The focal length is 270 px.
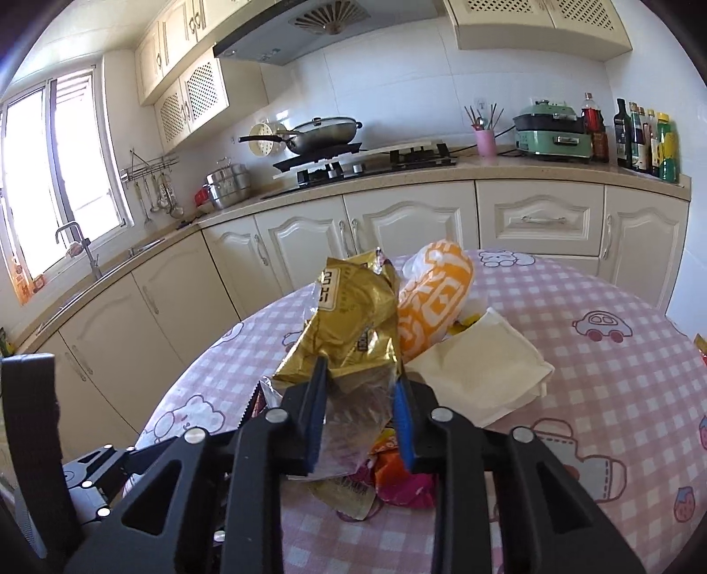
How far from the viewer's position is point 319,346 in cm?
12.0

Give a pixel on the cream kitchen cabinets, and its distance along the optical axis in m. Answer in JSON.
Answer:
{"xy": [398, 221], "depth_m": 0.791}

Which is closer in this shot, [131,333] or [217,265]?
[131,333]

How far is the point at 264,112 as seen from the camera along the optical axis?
128.6 centimetres

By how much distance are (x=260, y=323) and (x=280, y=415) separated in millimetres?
274

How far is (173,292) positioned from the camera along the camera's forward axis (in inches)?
41.20

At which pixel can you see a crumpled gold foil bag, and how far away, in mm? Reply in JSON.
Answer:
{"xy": [349, 322], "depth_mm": 130}

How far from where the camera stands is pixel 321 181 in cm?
93.7

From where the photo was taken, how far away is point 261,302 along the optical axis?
1.27m

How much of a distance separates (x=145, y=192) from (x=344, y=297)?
6.181ft

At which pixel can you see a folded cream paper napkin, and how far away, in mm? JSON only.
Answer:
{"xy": [482, 371], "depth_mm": 141}

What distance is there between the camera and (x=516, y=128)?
750 millimetres

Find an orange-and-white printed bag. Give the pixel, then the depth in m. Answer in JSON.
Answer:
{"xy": [438, 300], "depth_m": 0.193}

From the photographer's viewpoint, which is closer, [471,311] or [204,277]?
[471,311]

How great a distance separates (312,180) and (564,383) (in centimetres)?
112.5

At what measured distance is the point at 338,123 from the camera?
0.94 metres

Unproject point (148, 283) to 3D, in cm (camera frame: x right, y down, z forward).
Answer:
(-89.6, -5.0, 92.0)

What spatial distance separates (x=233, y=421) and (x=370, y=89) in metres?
1.39

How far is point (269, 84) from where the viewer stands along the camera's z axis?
3.839ft

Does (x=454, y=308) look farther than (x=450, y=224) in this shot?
No

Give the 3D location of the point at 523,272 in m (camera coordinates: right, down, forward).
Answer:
(0.203, -0.028, 0.287)
